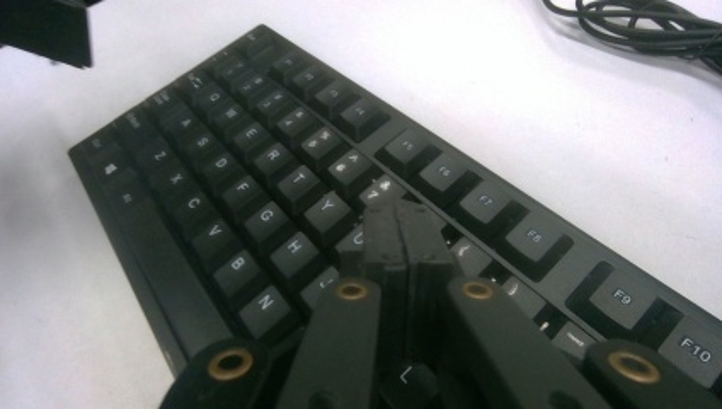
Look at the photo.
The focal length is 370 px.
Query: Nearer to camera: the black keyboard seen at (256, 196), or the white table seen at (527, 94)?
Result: The black keyboard
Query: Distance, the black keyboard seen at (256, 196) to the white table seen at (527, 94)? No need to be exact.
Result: 14cm
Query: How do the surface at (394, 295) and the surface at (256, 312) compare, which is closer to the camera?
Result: The surface at (394, 295)
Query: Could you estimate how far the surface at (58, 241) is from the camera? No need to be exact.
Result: 18cm
